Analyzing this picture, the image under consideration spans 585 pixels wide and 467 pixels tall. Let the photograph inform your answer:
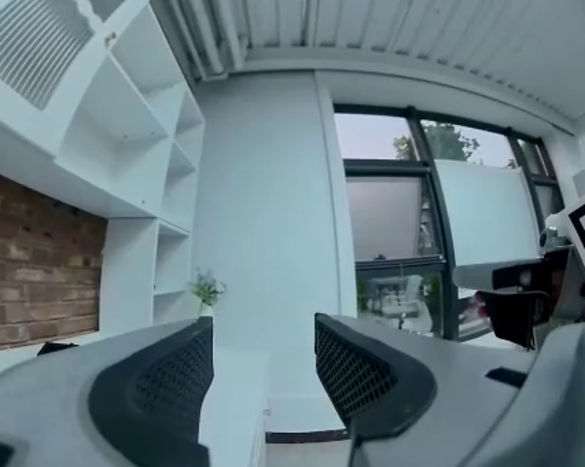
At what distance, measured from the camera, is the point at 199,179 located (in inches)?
49.38

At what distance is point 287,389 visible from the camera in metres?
1.061

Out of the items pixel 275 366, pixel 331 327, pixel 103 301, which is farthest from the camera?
pixel 275 366

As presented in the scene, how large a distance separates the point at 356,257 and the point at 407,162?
38.52 inches

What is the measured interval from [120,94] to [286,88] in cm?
144.3

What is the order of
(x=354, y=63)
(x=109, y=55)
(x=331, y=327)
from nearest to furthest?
(x=331, y=327)
(x=109, y=55)
(x=354, y=63)

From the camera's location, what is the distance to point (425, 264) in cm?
158.0

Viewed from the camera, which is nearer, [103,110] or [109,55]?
[109,55]

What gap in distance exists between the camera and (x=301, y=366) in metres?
1.094

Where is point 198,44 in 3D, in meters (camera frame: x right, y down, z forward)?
(-0.632, -1.355, 1.037)

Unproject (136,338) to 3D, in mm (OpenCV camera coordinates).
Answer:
(-61, 45, 66)

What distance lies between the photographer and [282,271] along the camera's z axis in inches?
46.71

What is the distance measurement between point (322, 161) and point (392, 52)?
57.43 inches

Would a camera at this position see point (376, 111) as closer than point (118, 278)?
No

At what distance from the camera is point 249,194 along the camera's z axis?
1263 mm

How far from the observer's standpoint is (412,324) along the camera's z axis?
1.604 metres

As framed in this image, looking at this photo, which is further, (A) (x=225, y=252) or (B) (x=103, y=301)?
(A) (x=225, y=252)

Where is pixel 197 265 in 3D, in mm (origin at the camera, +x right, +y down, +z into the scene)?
(-560, 201, 1144)

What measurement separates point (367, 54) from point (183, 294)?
92.87 inches

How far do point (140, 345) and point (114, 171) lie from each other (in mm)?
870

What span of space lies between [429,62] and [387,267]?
6.846 ft

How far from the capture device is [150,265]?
1.897 feet

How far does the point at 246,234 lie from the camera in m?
1.209
